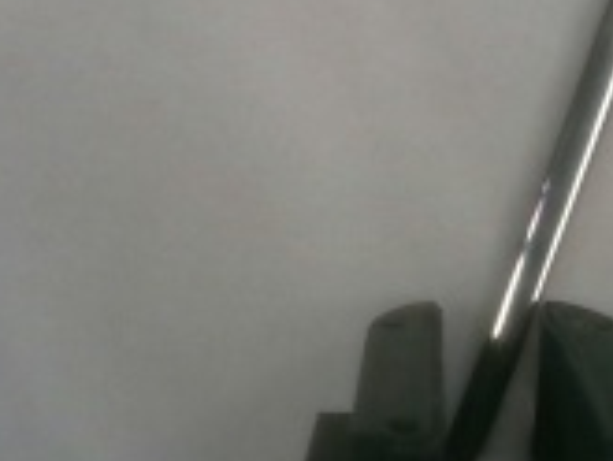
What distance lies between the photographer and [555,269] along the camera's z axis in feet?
0.347

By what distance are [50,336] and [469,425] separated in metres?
0.058

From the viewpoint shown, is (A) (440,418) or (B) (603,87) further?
(B) (603,87)

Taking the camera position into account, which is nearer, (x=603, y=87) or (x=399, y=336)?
(x=399, y=336)

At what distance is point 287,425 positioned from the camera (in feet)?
0.361

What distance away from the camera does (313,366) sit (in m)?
0.110

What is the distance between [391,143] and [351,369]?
3.1 centimetres

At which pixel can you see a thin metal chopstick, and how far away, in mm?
(599,50), 105 mm

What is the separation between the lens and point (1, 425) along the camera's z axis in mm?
114

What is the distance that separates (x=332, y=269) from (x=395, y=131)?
0.79 inches

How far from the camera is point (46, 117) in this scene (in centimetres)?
11.4

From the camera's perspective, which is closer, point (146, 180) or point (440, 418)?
point (440, 418)

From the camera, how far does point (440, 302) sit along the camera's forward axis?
108mm

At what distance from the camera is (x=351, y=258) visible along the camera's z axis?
0.358 feet

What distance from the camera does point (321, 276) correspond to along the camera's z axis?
11.0 centimetres

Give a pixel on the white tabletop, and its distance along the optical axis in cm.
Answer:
(5,146), 11.4 cm

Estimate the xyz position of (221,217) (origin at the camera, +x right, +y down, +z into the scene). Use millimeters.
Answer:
(-11, -2, 111)

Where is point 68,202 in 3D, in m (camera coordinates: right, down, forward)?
(-0.031, -0.003, 0.113)
